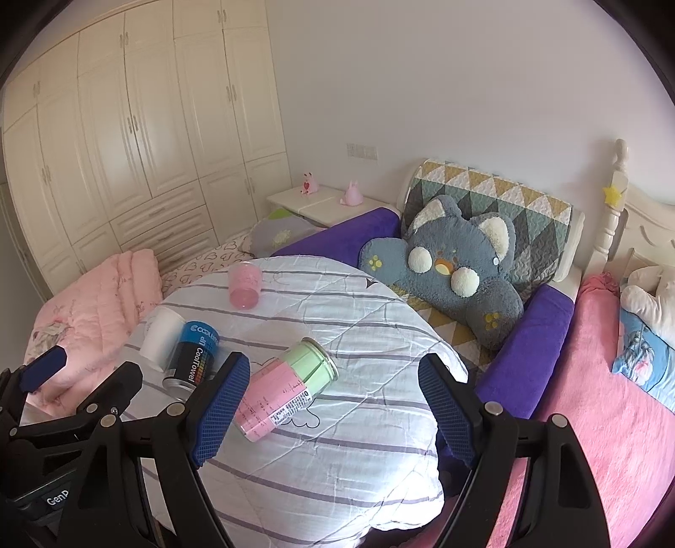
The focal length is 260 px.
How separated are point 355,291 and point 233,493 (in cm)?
36.4

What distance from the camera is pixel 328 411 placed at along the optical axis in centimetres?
28.5

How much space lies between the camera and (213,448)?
71mm

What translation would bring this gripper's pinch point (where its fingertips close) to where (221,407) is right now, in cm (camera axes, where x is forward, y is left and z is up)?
(-4.6, 4.2, -0.7)

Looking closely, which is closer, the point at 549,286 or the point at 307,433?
the point at 307,433

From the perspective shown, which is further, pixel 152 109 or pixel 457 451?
pixel 152 109

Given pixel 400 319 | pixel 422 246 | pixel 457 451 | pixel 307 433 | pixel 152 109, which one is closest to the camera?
pixel 457 451

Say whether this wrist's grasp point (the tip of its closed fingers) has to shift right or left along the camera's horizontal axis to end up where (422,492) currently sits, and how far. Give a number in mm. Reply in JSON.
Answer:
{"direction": "right", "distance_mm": 109}

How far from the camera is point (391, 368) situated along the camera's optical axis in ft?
1.05

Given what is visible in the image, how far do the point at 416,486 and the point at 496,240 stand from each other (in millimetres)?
704

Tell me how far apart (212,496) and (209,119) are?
212.1cm

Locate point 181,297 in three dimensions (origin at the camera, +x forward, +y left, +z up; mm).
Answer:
(495, 328, -18)

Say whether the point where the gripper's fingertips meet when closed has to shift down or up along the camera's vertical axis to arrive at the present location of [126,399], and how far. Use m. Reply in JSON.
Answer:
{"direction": "down", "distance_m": 0.019}

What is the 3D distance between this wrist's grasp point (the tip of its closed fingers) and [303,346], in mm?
174

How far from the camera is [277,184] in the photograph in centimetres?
208.4

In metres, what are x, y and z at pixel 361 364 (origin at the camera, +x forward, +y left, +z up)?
(0.331, -0.038, -0.099)

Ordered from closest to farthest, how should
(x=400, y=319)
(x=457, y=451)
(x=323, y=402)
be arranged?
(x=457, y=451) < (x=323, y=402) < (x=400, y=319)

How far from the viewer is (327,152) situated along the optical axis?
1.58 m

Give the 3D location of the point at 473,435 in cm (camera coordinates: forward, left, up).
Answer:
(6.3, -4.3, -4.5)

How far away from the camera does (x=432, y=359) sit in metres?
0.10

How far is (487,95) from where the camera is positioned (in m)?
0.65

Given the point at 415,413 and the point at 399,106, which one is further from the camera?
the point at 399,106

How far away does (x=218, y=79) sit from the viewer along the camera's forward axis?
1.33 meters

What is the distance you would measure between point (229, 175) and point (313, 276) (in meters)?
1.75

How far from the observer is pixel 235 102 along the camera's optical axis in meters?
1.51

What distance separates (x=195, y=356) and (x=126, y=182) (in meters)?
1.84

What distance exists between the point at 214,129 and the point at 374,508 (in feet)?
7.13
